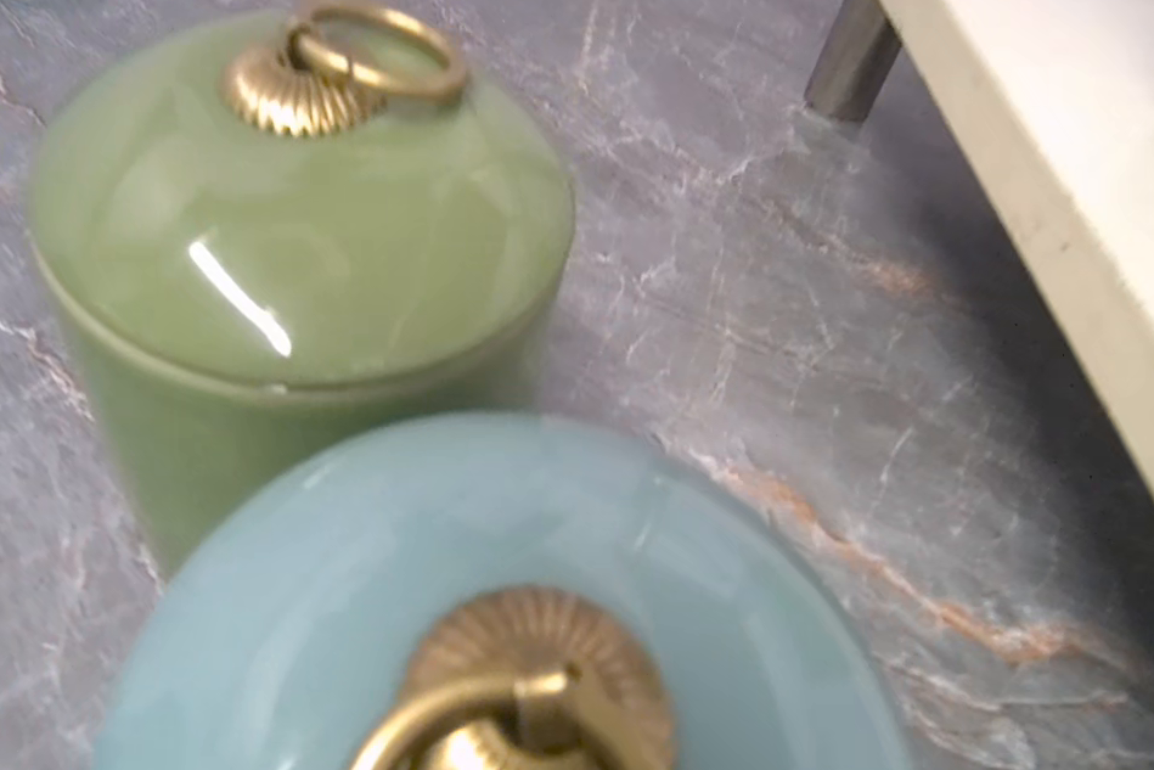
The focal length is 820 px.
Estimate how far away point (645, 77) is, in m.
0.296
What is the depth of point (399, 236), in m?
0.102
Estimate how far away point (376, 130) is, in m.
0.106
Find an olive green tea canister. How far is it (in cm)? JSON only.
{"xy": [298, 203], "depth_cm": 10.0}
